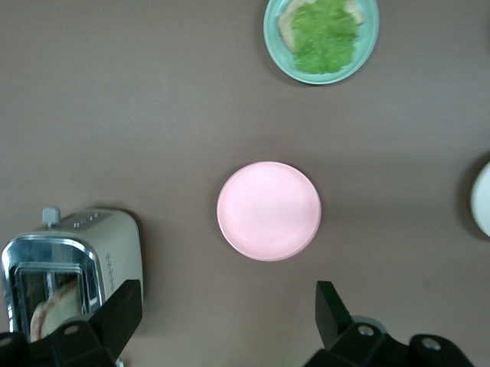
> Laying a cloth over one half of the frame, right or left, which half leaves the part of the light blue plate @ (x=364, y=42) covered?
right
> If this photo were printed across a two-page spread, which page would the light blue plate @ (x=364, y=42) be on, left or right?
right
